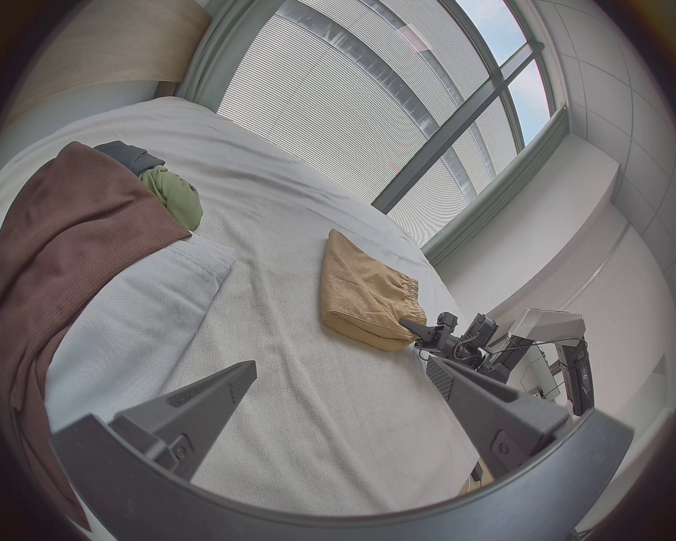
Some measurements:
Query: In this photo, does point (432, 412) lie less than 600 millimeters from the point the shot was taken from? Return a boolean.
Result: true
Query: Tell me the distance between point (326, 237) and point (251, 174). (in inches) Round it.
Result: About 11 inches.
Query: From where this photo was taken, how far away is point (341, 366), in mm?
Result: The depth is 252 millimeters.
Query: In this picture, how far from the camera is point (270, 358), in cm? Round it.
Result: Around 20 centimeters.
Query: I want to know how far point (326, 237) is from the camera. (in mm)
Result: Depth: 474 millimeters.
